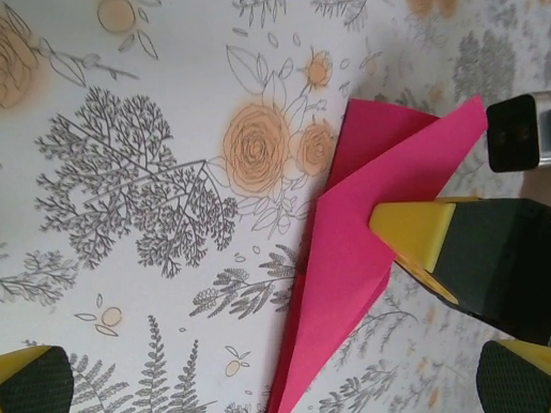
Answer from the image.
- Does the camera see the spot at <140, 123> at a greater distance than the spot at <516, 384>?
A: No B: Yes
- B: Yes
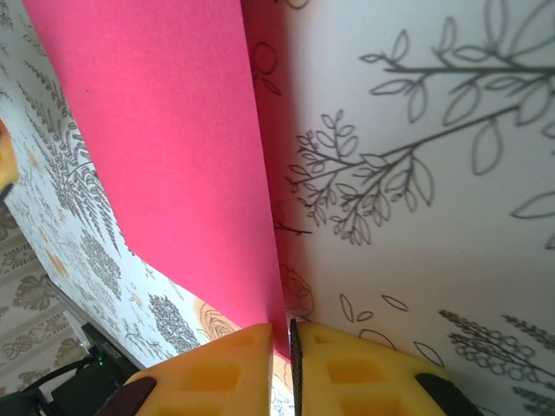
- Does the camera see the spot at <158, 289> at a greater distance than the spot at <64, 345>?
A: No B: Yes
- A: No
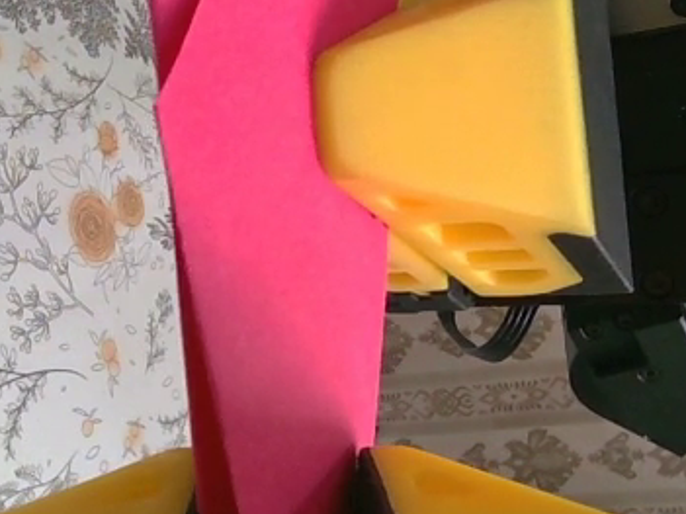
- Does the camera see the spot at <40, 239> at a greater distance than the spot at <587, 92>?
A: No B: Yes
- B: Yes
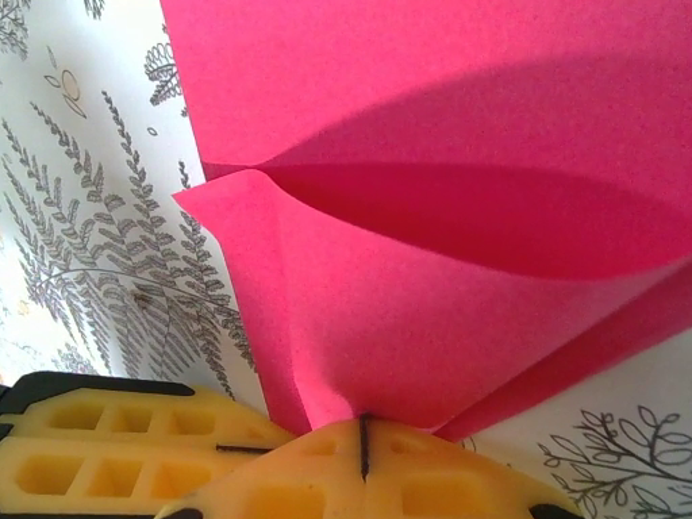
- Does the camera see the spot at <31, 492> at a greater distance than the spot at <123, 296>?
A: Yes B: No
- B: No
